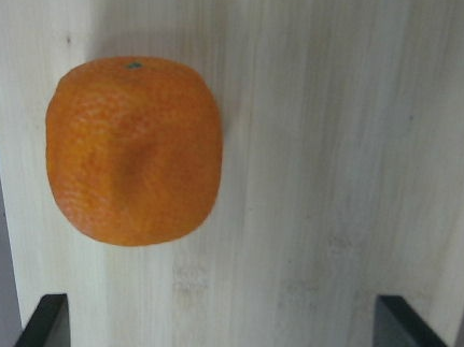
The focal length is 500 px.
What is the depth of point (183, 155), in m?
0.177
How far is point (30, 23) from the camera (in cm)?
23.0
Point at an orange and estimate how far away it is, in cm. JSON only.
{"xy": [136, 135], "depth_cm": 17.1}
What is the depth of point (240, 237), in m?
0.256
